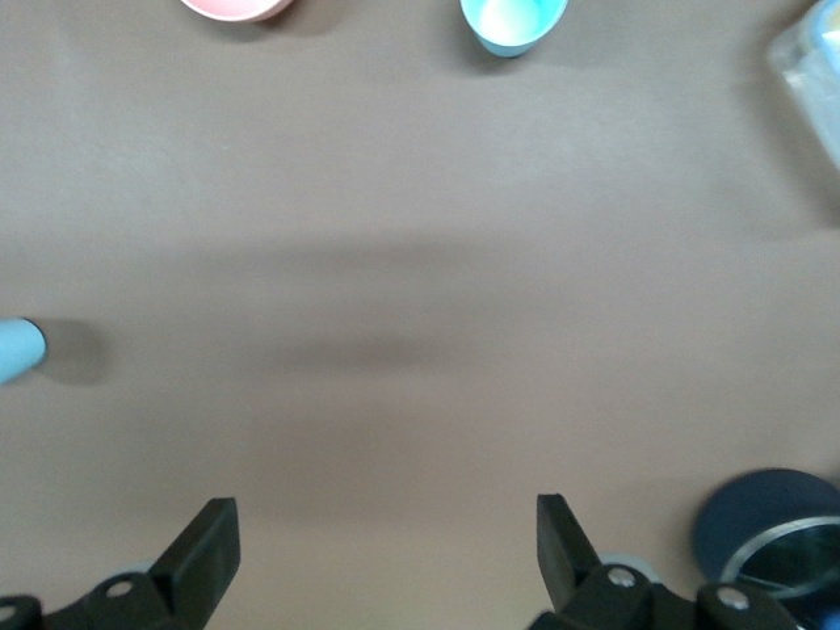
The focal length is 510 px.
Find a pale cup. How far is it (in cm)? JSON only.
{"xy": [15, 349], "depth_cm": 53.1}
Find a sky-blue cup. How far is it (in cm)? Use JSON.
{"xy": [512, 20], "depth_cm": 43.2}
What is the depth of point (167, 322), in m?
0.553
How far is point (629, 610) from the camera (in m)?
0.094
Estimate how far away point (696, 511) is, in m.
0.529
